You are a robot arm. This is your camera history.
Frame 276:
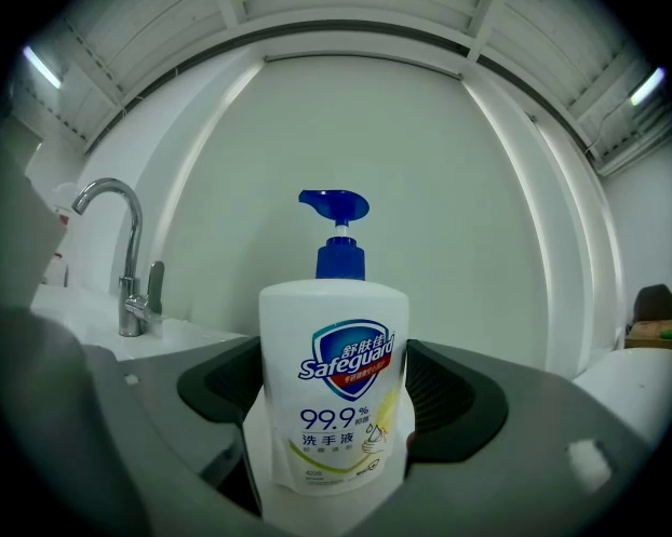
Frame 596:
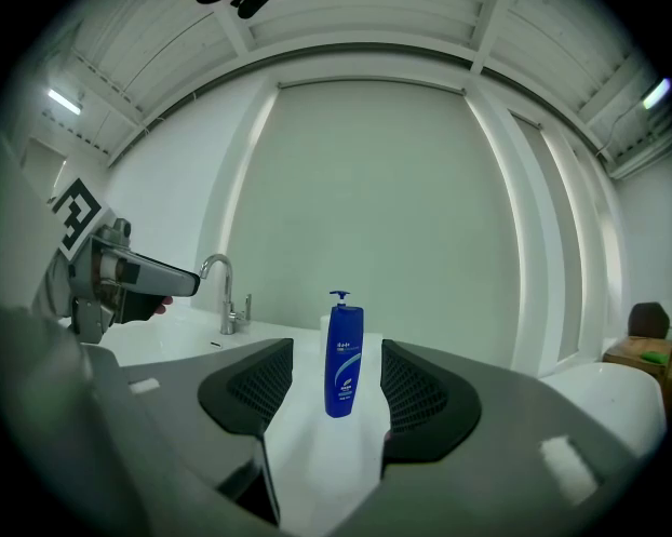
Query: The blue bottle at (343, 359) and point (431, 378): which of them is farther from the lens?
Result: blue bottle at (343, 359)
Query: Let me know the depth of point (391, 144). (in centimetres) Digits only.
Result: 72.6
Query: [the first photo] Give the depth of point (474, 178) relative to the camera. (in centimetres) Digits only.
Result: 46.1
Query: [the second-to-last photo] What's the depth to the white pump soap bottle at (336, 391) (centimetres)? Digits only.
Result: 6.2
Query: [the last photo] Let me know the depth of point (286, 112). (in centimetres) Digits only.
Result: 82.3
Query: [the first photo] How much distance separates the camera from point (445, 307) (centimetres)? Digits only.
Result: 38.8
